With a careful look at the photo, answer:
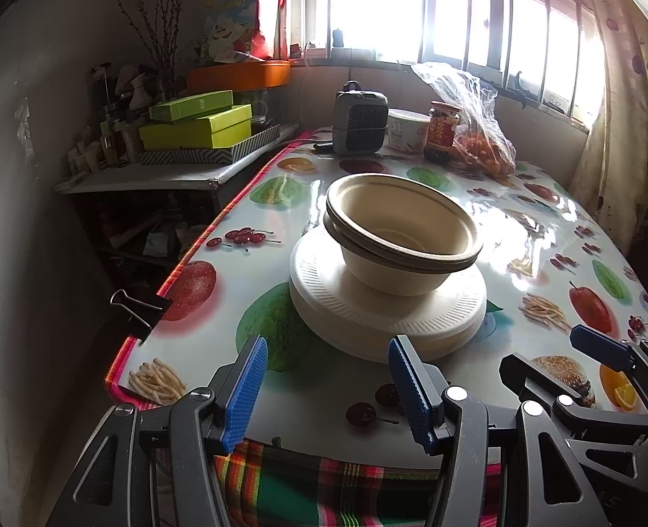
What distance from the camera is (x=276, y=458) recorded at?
137 mm

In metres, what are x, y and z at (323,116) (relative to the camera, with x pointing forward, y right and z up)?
(0.781, -0.002, 0.470)

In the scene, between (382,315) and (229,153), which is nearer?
(382,315)

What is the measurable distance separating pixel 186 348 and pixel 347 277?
0.486ft

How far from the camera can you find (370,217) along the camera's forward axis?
0.253m

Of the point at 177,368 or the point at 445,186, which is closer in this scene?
the point at 177,368

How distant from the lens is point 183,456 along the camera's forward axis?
4.9cm

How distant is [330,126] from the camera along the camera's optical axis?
72.7 centimetres

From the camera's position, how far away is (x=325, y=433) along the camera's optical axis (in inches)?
5.82

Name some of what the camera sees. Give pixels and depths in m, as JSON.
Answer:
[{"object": "small grey heater", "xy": [359, 118], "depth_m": 0.459}, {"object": "binder clip", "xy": [139, 307], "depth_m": 0.219}, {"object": "white tub", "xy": [406, 129], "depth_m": 0.535}, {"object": "fruit-print table", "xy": [248, 275], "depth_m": 0.257}, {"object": "red-labelled jar", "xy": [443, 127], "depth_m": 0.480}]

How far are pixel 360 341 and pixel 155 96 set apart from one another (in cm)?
99.0

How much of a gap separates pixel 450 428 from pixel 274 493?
0.128 metres

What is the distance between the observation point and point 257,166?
2.028 feet

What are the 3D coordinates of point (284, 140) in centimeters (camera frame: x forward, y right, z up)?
(73.2, -11.4, 35.9)

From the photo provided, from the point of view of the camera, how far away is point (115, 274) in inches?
35.03

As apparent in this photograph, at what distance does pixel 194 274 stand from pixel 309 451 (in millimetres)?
201

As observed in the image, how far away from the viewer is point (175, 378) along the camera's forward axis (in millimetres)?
172

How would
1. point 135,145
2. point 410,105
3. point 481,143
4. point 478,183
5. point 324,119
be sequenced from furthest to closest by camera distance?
1. point 324,119
2. point 410,105
3. point 135,145
4. point 481,143
5. point 478,183
